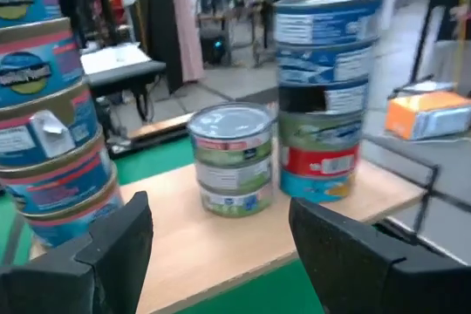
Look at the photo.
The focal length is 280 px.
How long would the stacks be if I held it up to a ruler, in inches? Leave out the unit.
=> 4.8
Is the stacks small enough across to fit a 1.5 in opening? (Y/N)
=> N
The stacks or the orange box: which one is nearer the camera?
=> stacks
